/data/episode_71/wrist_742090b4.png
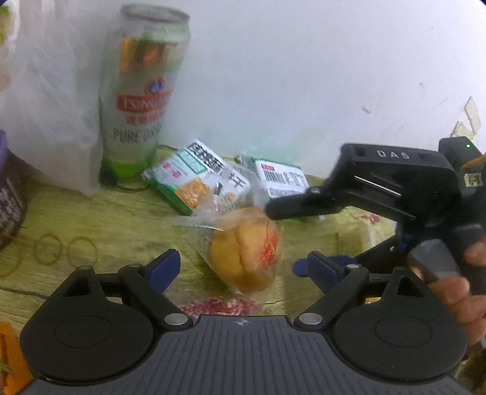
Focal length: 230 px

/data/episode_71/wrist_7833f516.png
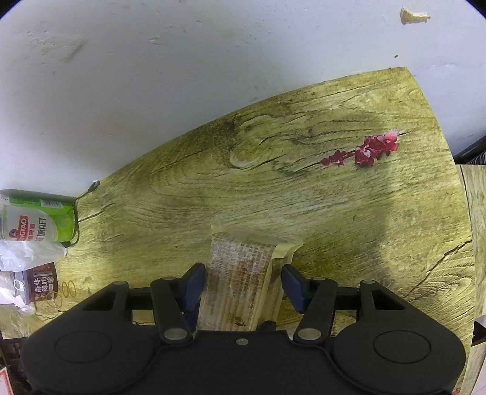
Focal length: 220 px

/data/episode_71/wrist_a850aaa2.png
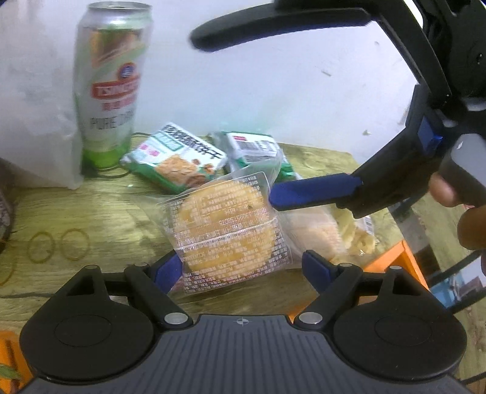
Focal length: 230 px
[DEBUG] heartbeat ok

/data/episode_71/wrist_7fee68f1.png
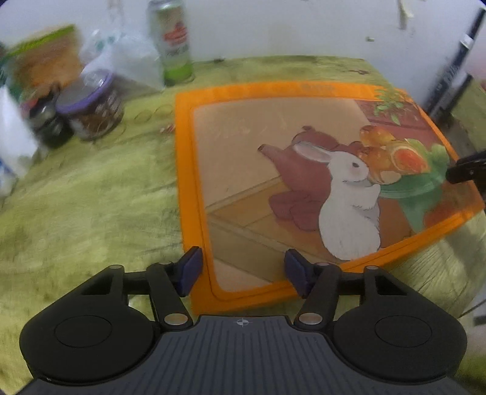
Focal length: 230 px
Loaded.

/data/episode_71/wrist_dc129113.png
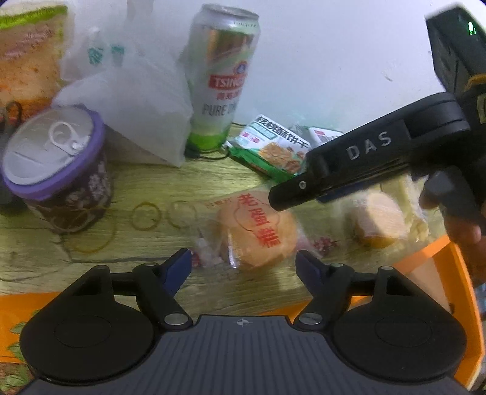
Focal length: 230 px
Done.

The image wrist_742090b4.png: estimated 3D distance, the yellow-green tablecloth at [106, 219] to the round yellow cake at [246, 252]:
132 mm
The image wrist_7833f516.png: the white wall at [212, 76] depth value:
146 mm
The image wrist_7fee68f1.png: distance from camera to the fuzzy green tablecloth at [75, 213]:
237 mm
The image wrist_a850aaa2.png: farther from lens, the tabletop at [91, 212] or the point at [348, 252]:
the point at [348, 252]
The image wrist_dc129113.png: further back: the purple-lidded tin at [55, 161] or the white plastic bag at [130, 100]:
the white plastic bag
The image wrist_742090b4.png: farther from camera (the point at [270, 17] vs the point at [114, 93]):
the point at [270, 17]
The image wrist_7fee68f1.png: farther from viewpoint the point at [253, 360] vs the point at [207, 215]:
the point at [207, 215]
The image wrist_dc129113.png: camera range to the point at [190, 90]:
194 mm
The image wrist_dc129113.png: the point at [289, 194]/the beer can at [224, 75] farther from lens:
the beer can at [224, 75]
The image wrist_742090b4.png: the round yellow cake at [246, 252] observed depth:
159 mm
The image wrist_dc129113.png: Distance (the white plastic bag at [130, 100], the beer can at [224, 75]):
86 mm
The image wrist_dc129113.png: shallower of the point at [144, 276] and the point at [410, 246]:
the point at [144, 276]
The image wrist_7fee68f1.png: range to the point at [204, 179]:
195 mm
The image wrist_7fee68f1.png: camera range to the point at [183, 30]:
288 mm
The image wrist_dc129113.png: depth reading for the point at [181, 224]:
207 mm
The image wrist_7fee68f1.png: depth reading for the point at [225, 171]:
200 mm
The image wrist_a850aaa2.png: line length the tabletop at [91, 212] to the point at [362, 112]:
454 mm
